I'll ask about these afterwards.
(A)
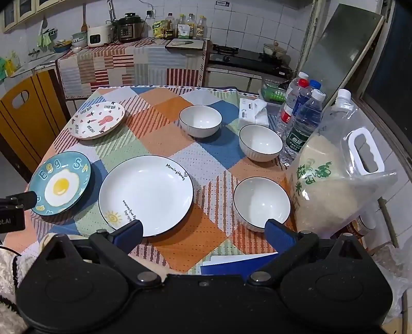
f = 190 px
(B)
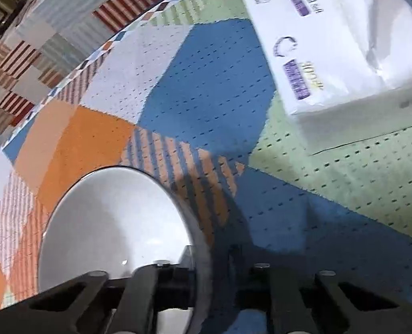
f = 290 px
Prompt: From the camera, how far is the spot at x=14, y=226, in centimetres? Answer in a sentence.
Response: Along the camera's viewing axis, the spot at x=14, y=226 is 33.0 cm out.

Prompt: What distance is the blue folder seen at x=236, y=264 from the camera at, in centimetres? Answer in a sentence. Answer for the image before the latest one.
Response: Relative to the camera, the blue folder seen at x=236, y=264 sits at a depth of 33.2 cm.

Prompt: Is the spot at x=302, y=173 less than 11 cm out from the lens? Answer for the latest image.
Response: no

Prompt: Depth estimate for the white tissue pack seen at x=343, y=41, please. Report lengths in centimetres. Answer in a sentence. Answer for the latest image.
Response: The white tissue pack seen at x=343, y=41 sits 12.6 cm from the camera.

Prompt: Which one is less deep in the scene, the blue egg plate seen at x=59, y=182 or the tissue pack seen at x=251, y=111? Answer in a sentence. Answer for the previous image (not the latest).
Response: Looking at the blue egg plate seen at x=59, y=182 and the tissue pack seen at x=251, y=111, the camera sits closer to the blue egg plate.

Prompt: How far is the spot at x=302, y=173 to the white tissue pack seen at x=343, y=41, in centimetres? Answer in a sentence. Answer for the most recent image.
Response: The vector from the spot at x=302, y=173 to the white tissue pack seen at x=343, y=41 has a length of 8.1 cm.

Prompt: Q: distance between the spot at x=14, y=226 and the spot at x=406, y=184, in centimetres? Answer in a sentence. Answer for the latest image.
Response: The vector from the spot at x=14, y=226 to the spot at x=406, y=184 has a length of 41.6 cm.

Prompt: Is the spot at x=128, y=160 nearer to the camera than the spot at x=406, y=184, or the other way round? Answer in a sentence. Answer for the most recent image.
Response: Of the spot at x=406, y=184 and the spot at x=128, y=160, the camera is closer to the spot at x=406, y=184.

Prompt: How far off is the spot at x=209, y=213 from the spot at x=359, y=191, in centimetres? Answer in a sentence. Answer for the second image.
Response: Measured in 3D, the distance from the spot at x=359, y=191 to the spot at x=209, y=213 is 9.5 cm.

